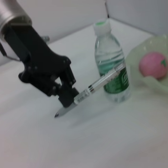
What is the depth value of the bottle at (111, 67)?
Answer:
Approximately 42.6 cm
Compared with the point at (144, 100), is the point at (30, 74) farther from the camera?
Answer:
No
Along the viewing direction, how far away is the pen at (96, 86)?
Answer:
Approximately 38.6 cm
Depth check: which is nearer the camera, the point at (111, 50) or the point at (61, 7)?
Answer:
The point at (111, 50)
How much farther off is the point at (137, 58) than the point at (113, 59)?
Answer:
Approximately 10.6 cm
